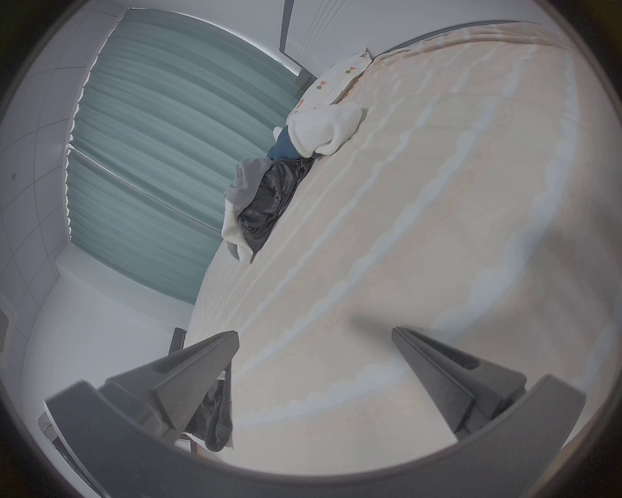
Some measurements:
(1) Distance from the spot at <216, 392> to the spot at <244, 352>? Answer in metres. Reply in plain English.
Solution: Roughly 0.117 m in a straight line.
(2) distance from the spot at <374, 163> to the spot at <426, 289>? Answer in metres. Reply in plain English.
Solution: I'd say 0.162 m.
(3) I want to know how far the spot at <189, 278> is from the spot at <248, 346>. Answer in metres. Reply in plain English.
Solution: Around 2.490 m.
